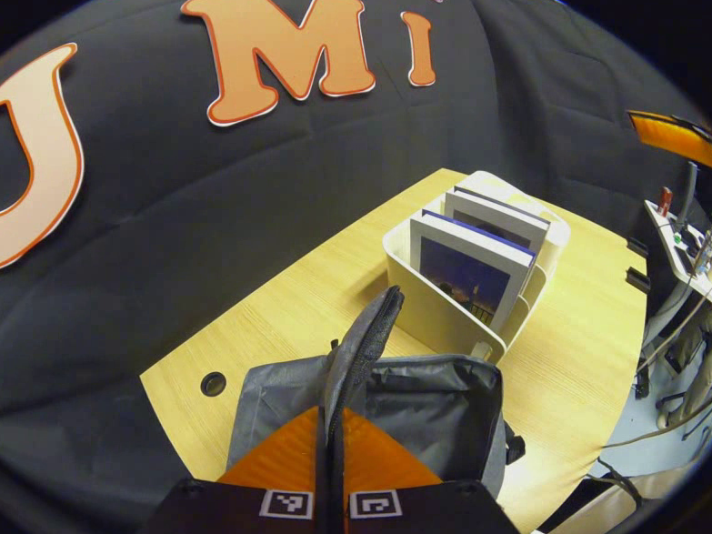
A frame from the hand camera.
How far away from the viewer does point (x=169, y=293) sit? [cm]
around 44.6 centimetres
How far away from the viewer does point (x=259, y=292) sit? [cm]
around 62.8 centimetres
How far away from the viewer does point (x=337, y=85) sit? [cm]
around 45.3 centimetres
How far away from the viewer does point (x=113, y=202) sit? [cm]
around 28.4 centimetres
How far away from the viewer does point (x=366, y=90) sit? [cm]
around 51.2 centimetres
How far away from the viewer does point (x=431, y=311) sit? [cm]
around 42.7 centimetres
